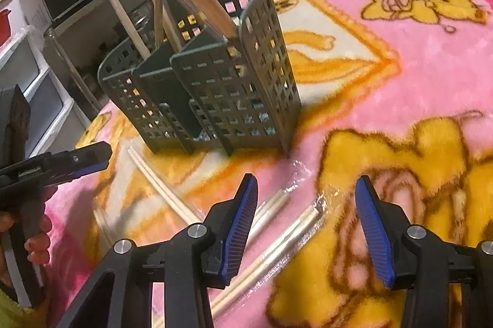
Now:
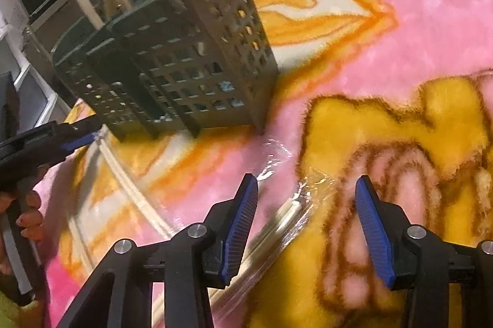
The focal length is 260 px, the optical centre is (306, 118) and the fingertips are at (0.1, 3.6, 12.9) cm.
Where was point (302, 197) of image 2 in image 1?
[319, 205]
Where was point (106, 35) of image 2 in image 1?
[163, 64]
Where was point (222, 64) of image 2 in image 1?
[263, 100]
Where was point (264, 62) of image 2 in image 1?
[291, 98]
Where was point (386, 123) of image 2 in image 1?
[386, 152]
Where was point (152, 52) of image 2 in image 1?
[206, 84]
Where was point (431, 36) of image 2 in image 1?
[428, 82]
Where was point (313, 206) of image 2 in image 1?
[328, 212]
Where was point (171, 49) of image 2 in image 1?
[222, 84]
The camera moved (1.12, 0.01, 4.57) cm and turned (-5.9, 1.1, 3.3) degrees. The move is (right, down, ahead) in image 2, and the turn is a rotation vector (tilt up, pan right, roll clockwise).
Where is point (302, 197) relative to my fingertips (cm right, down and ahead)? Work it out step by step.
Match in image 1: (319, 205)
Lens distortion: too large to triangulate
Estimated depth ≈ 13.7 cm
Right of the camera = (x - centre x) · depth / focal length = (302 - 306) · 13.7 / 260 = -0.2 cm
Down from the camera = (y - centre y) · depth / focal length = (197 - 118) · 13.7 / 260 = 4.2 cm
Offset = (right, down, depth) - fingertips = (-0.2, 4.2, 13.7) - (0.1, 3.6, 12.9) = (-0.3, 0.6, 0.8) cm
Is that point where the fingertips would close? maybe
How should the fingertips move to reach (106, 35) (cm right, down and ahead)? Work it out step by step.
Match in image 1: (163, 64)
Lens distortion: too large to triangulate
Estimated depth ≈ 14.6 cm
Right of the camera ≈ -15.2 cm
Down from the camera ≈ -6.3 cm
Offset = (right, down, depth) - fingertips = (-15.2, -6.3, 14.6) - (0.1, 3.6, 12.9) = (-15.3, -9.9, 1.7) cm
Is that point where the fingertips would close? no
